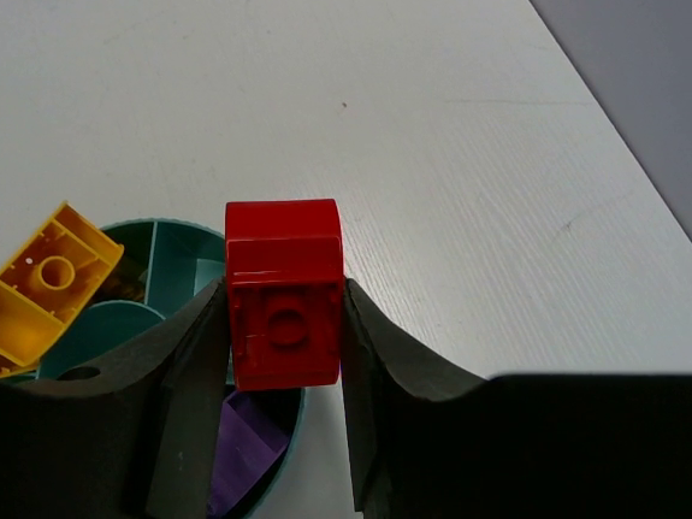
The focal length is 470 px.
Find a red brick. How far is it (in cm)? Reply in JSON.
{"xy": [281, 293], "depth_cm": 13.1}
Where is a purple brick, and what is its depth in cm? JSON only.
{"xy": [244, 440], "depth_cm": 19.1}
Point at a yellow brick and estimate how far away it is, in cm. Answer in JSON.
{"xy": [36, 290], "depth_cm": 18.0}
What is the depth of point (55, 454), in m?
0.049
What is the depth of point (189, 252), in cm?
26.5
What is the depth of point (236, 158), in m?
0.339
